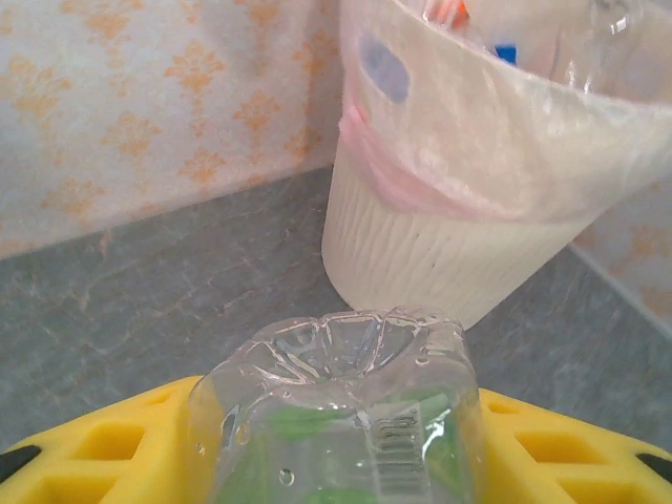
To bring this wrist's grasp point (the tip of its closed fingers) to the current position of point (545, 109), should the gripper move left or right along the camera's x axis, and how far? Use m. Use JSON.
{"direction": "right", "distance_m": 0.111}

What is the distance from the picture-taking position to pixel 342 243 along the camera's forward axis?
41.0 centimetres

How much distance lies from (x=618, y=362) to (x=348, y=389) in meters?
0.537

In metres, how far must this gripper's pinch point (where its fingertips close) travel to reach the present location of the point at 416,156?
0.200

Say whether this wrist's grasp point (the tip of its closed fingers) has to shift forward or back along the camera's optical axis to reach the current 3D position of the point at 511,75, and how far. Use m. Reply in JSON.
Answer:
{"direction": "forward", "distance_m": 0.117}

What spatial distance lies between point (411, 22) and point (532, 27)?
0.251 m

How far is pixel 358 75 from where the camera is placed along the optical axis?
0.270 metres

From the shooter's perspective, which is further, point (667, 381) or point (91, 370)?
point (667, 381)

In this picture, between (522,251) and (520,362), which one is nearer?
(522,251)

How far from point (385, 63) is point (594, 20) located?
25.9 cm

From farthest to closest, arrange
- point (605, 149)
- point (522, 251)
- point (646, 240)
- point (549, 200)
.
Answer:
point (646, 240), point (522, 251), point (549, 200), point (605, 149)

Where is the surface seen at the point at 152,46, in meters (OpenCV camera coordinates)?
(-0.161, -0.187, 0.371)

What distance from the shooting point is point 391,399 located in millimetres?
68

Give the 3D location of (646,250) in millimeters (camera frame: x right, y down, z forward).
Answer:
(449, -4, 582)

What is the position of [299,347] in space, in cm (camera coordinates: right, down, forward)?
(-0.6, 1.9, 8.3)

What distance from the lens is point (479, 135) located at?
0.773 ft

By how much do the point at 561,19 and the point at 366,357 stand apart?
0.444 metres

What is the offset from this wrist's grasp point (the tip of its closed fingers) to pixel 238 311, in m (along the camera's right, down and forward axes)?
(-0.097, 0.026, 0.335)

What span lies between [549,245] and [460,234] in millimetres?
76

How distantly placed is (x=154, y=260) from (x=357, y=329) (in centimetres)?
40.9

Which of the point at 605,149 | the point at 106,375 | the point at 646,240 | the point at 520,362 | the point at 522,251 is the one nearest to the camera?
the point at 605,149

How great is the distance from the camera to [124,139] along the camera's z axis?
419 mm

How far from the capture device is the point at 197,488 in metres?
0.077

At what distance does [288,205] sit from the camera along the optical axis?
1.764ft

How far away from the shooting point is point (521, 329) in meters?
0.483

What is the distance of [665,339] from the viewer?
1.686ft

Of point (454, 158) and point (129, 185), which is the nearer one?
point (454, 158)
